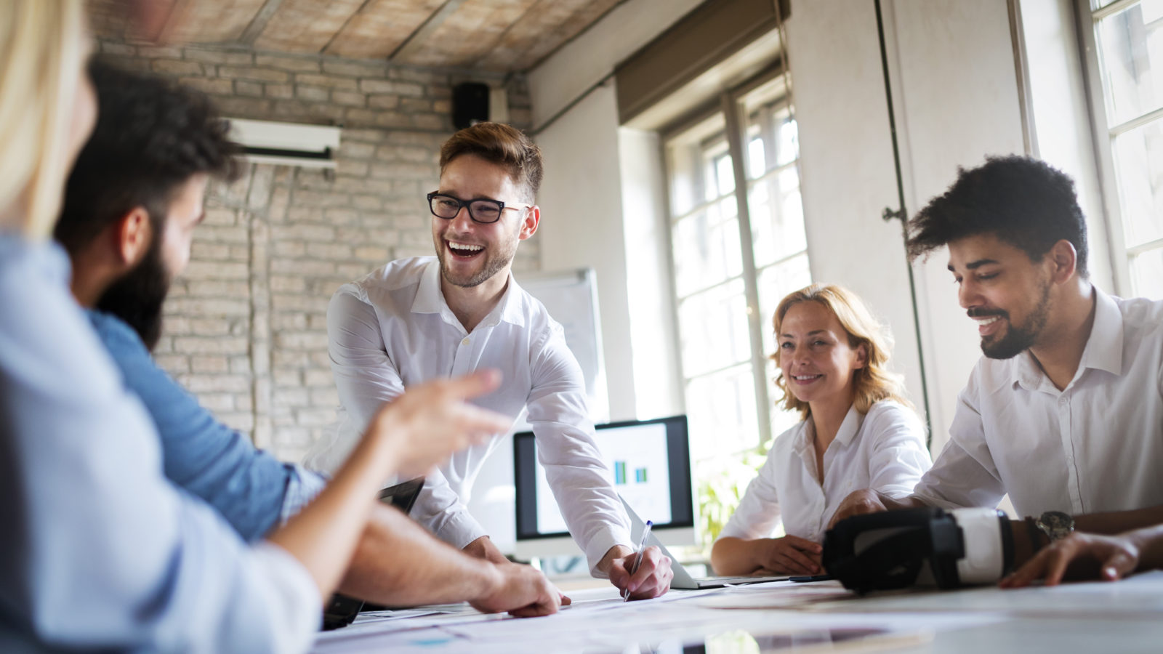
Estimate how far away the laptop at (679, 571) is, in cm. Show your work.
Edges: (621, 500), (790, 577)
Physical span ≈ 39.3 cm
Span in the image = sqrt((790 - 621)^2 + (577 - 500)^2) = 186 px
Focal length ≈ 970 px
Depth = focal length * physical span / span in the image = 970 * 39.3 / 186 = 205.0 cm
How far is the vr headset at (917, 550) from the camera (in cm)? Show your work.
Edges: (823, 554), (1013, 544)
Physical span ≈ 26.6 cm
Span in the image = sqrt((1013 - 823)^2 + (554 - 544)^2) = 190 px
Depth = focal length * physical span / span in the image = 970 * 26.6 / 190 = 135.8 cm
